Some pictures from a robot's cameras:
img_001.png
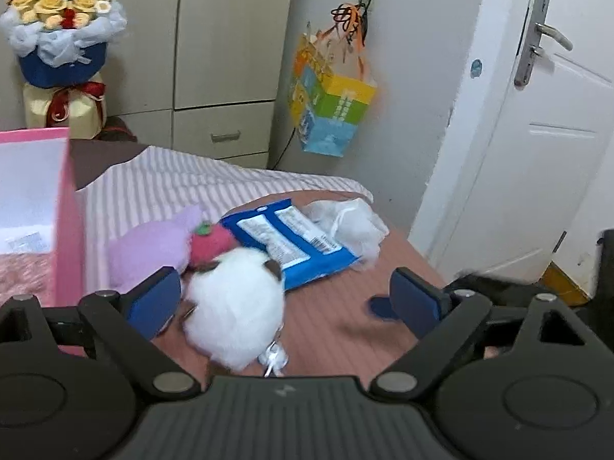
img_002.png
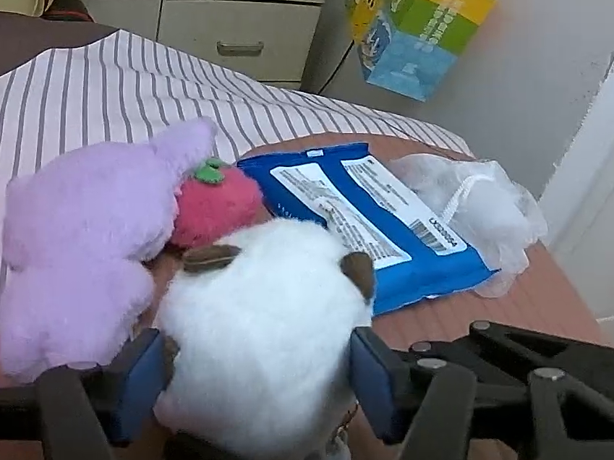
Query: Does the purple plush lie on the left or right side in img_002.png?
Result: left
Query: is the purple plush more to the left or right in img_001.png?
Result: left
